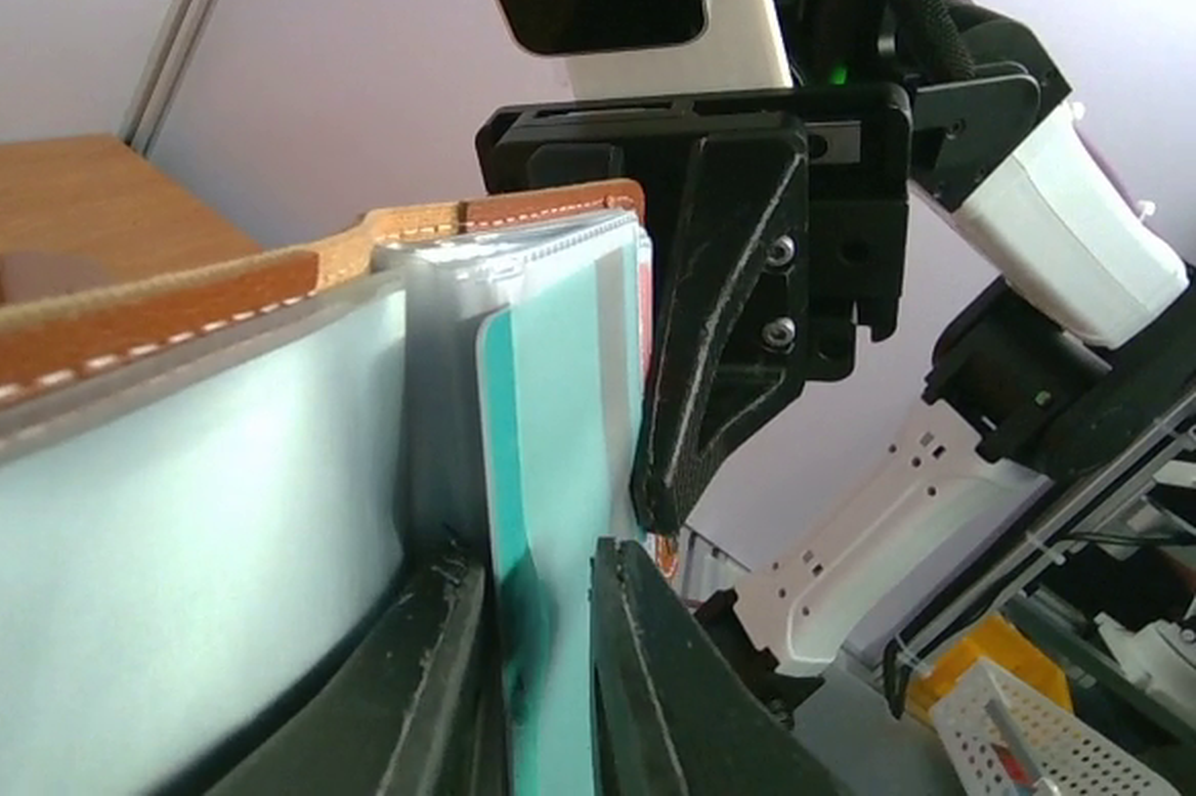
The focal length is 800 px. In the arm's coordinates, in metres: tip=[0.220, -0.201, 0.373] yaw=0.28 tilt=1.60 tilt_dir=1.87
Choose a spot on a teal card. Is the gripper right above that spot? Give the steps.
Teal card: pixel (562, 350)
Where the gripper would land: (536, 586)
Gap right in the image ≈ -0.010 m (measured parallel to the ground, though from here the point appears right of the landing spot)
Gap up in the image ≈ 0.013 m
Image right, in the arm's axes = (cos(yaw), sin(yaw)) = (cos(0.28), sin(0.28)) = (0.961, 0.276)
Image up, in the arm's axes = (-sin(yaw), cos(yaw)) = (-0.276, 0.961)
Move = gap right × image right + gap up × image up = -0.010 × (0.961, 0.276) + 0.013 × (-0.276, 0.961) = (-0.013, 0.010) m
Goal = tip + move = (0.220, -0.201) + (-0.013, 0.010) = (0.207, -0.191) m
Length of the move = √((-0.013)² + 0.010²) = 0.016 m
Lined up (within 0.02 m)? 0.016 < 0.02, so yes
